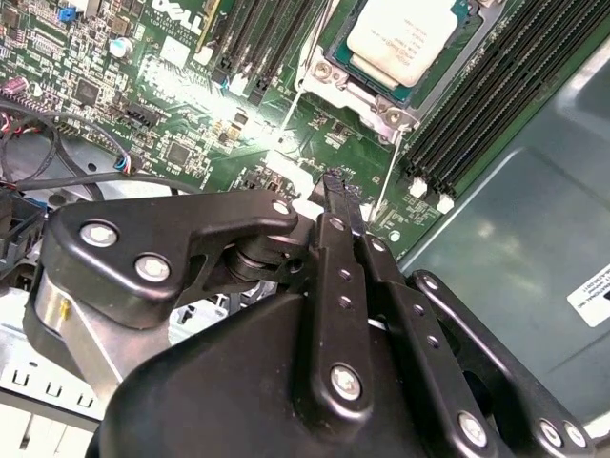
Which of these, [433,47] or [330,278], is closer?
[330,278]

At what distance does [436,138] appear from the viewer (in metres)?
0.22

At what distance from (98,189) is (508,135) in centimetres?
24.6

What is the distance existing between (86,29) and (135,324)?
19.2 centimetres

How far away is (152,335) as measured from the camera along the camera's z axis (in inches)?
2.81

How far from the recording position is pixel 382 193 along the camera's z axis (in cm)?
23.8

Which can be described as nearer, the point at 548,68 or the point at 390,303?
the point at 390,303

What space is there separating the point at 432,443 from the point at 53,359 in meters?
0.08

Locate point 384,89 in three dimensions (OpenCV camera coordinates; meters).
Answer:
(0.043, -0.073, 0.200)

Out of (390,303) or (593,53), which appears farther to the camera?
(593,53)

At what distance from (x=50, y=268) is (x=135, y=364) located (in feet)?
0.08

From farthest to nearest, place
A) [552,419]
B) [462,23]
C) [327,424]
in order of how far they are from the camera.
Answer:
[462,23]
[552,419]
[327,424]

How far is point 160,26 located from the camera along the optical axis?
0.19m

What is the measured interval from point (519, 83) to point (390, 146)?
7.4cm

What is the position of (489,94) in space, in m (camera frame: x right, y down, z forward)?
(0.100, -0.071, 0.202)

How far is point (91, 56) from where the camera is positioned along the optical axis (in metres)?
0.20

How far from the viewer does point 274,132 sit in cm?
22.0

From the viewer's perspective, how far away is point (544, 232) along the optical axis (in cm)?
17.2

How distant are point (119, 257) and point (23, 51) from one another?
203 millimetres

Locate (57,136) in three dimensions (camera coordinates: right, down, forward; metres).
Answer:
(-0.143, -0.052, 0.218)

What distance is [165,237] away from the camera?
3.11 inches

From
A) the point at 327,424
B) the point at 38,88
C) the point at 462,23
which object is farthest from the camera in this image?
the point at 38,88

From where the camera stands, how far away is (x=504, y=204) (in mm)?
203
